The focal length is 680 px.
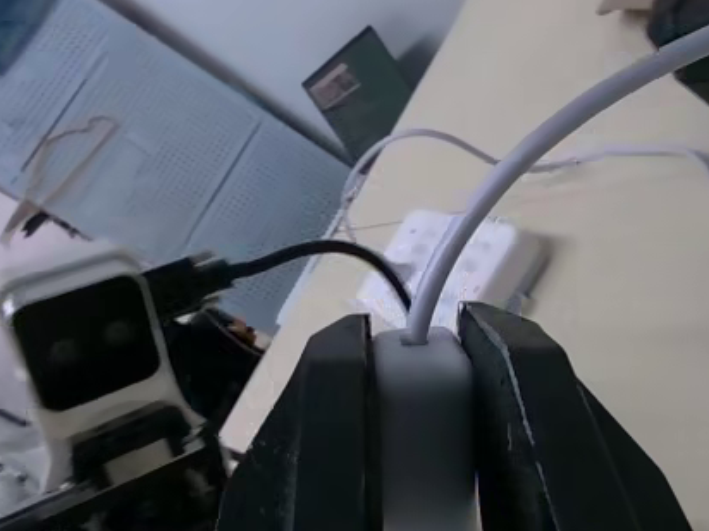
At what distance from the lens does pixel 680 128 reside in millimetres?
357

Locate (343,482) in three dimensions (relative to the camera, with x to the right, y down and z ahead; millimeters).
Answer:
(-1, 20, 62)

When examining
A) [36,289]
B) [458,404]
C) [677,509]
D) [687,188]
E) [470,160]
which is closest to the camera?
[677,509]

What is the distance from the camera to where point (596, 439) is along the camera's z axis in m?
0.067

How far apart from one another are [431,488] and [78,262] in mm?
154

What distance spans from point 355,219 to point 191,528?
20.99 inches

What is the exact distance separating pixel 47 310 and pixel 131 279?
0.025 m

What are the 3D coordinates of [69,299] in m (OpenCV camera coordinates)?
(-0.082, 0.010, 0.194)

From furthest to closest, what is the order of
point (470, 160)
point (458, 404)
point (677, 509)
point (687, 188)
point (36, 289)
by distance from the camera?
point (470, 160) > point (687, 188) > point (36, 289) > point (458, 404) > point (677, 509)

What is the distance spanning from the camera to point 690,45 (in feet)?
0.271

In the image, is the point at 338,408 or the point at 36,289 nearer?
the point at 338,408

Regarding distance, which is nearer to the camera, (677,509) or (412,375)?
(677,509)

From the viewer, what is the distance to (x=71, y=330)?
196 millimetres

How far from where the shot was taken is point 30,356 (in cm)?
19.2

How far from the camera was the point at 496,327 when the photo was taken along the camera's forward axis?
0.088 meters

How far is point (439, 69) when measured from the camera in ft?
2.474

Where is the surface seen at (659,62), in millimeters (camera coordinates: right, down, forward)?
(39, -26, 87)

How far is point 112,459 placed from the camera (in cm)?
20.6

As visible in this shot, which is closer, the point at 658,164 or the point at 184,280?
the point at 184,280

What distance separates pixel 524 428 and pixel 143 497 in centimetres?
17.0

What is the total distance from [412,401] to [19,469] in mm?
216

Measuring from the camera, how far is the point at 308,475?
0.064 m

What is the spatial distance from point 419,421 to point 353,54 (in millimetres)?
1116
